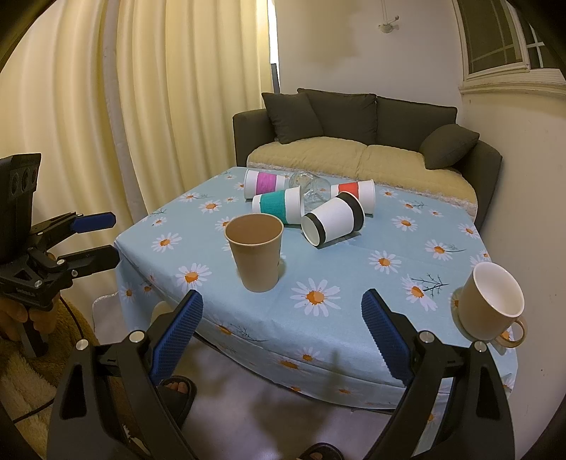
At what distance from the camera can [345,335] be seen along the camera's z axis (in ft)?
0.723

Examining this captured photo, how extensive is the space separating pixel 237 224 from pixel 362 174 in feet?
2.443

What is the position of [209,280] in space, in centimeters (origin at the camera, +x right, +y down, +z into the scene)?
(-10.4, 6.7, 30.1)

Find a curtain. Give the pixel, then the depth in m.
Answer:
(142,106), 0.702 m

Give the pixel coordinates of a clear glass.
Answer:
(310, 188)

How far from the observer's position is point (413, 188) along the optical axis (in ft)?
2.463

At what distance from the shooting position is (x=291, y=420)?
0.417 metres

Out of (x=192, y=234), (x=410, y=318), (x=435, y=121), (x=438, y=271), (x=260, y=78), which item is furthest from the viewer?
(x=260, y=78)

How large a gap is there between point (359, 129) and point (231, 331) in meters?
1.331

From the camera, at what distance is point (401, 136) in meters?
1.074

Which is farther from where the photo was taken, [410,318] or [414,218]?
[414,218]

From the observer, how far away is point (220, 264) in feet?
1.092

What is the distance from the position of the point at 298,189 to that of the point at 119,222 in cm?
82.3

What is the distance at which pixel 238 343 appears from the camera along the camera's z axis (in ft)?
0.971

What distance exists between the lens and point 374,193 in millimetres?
396

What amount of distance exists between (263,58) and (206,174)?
1.106 m

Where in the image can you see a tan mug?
[490,303]

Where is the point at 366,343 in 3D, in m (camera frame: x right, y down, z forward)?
(0.096, 0.121, 0.207)

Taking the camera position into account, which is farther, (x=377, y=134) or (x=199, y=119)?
(x=377, y=134)

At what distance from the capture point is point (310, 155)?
0.973 m
